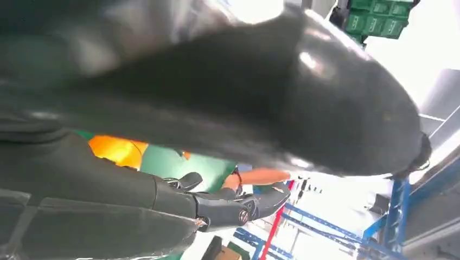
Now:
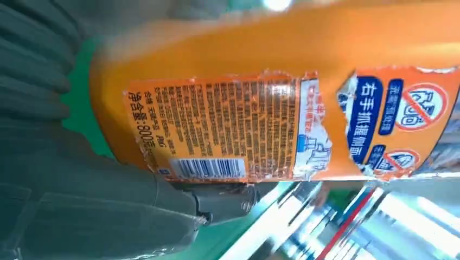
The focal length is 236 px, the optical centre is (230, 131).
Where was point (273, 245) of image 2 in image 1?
[223, 240]
